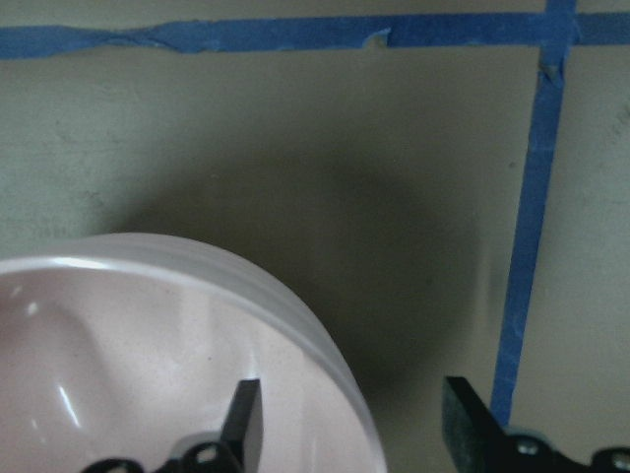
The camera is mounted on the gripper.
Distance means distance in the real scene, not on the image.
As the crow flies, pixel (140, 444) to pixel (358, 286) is 116 mm.
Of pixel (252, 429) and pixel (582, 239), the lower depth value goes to pixel (252, 429).
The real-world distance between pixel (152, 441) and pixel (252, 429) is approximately 94 mm.
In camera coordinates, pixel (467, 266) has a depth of 176 mm.
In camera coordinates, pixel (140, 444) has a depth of 194 mm.
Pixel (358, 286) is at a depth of 178 mm.
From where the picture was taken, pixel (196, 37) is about 148 mm away.
